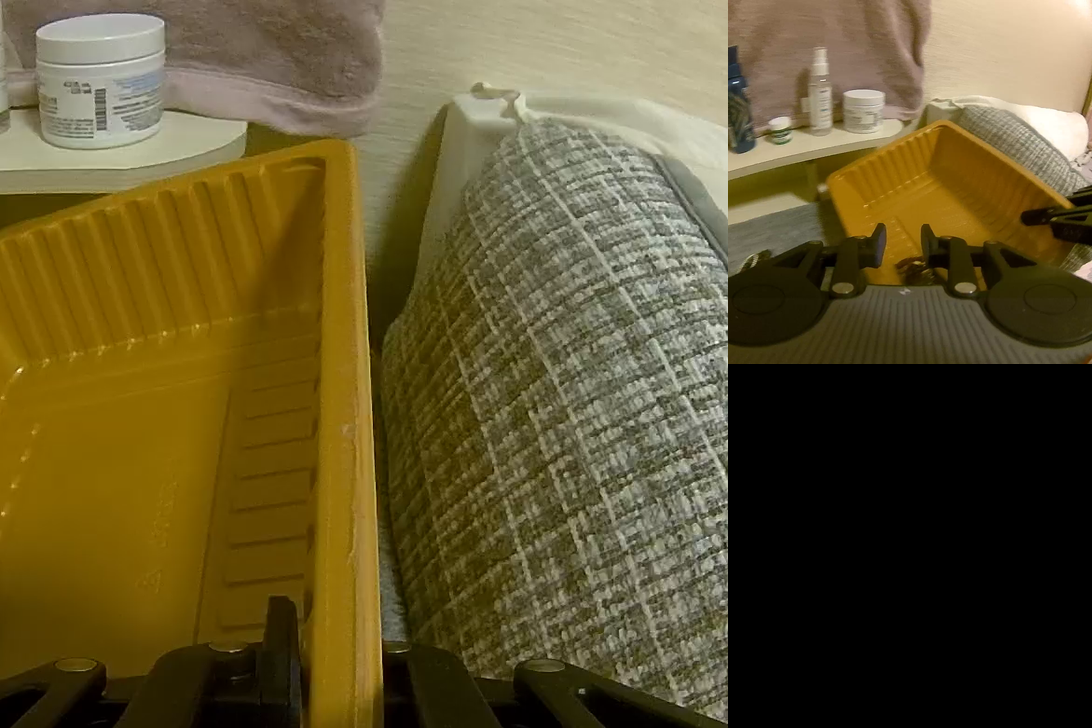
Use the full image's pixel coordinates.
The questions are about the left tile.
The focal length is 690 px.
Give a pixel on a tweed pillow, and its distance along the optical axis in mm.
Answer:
(631, 456), 185 mm

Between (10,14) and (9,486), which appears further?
(10,14)

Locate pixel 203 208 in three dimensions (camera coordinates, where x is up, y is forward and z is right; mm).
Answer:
(65, 279, -65)

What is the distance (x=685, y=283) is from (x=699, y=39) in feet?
0.92

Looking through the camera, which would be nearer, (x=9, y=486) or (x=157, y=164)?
(x=9, y=486)

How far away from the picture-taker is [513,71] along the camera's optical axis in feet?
1.29

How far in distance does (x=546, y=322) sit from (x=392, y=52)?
0.24 metres

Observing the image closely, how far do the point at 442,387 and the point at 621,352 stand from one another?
0.244ft

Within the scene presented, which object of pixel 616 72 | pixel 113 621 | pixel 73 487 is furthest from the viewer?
pixel 616 72

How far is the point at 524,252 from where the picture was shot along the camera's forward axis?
0.779 ft

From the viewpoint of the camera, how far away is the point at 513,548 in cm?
19.9

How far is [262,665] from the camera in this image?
0.09m

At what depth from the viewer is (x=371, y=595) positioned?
10.6cm

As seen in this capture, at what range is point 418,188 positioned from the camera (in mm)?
438

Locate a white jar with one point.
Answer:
[101,80]

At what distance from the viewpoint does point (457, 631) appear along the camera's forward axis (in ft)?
0.68

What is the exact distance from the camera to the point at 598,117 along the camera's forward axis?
324 millimetres

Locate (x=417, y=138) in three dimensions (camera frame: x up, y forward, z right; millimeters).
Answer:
(140, 417, 34)

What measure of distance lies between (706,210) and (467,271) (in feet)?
0.31

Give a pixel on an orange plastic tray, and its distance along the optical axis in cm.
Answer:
[118, 400], 27.2 cm
